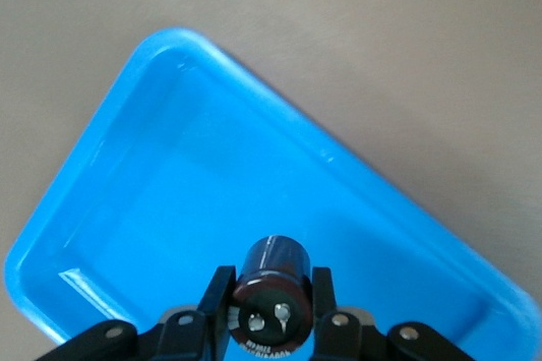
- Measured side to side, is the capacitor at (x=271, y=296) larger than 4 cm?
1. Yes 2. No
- 2
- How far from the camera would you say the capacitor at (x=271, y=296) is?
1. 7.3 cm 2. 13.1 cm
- 2
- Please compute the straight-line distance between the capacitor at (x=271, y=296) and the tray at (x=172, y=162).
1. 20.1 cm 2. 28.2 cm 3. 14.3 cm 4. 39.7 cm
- 1
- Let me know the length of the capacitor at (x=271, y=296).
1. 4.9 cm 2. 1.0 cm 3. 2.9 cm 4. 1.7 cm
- 1
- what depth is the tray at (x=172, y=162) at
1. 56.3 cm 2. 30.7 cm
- 2
